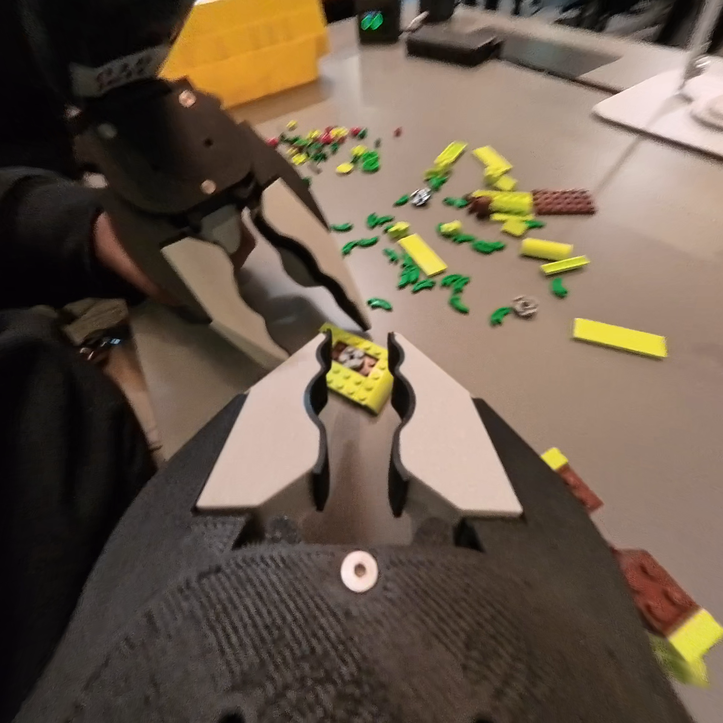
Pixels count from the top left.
how far the point at [411, 281] from the point at [672, 643]
A: 6.9 cm B: 21.0 cm C: 36.5 cm D: 12.0 cm
B
Can you see whether the point at [408, 101] or the point at [672, 643] is farther from the camera?
A: the point at [408, 101] B: the point at [672, 643]
A
Could you estimate how far the point at [532, 661] is from the camera?
A: 4.1 cm B: 2.8 cm
A
